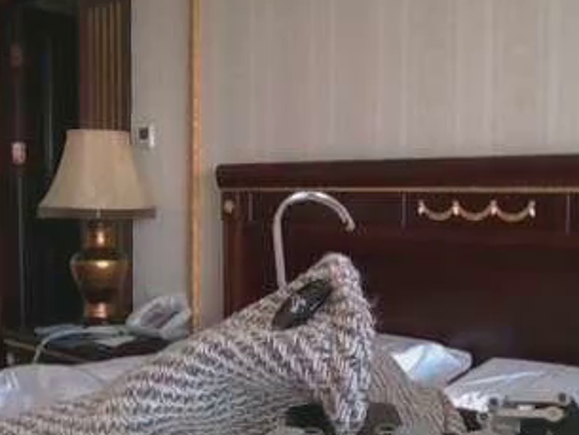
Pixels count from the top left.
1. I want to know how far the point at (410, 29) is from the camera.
Depth: 222.0 centimetres.
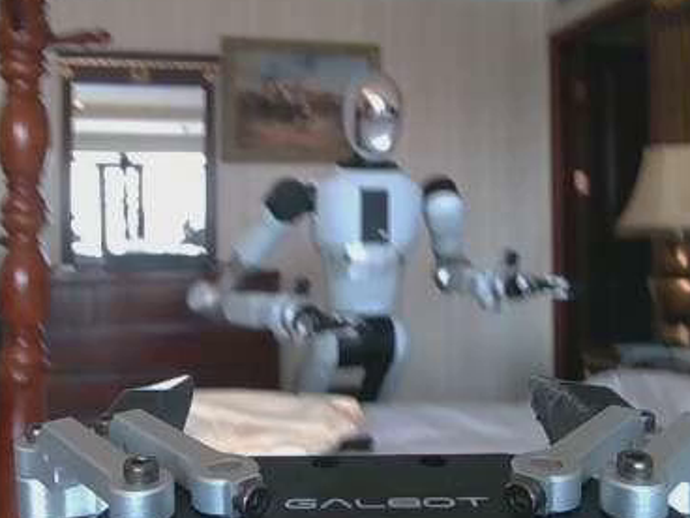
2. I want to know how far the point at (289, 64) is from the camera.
Depth: 359.9 centimetres.
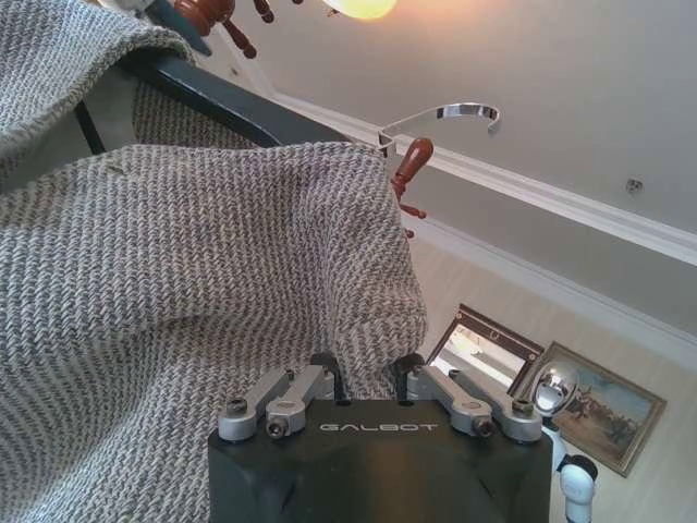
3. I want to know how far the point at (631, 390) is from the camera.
Depth: 301.9 centimetres.
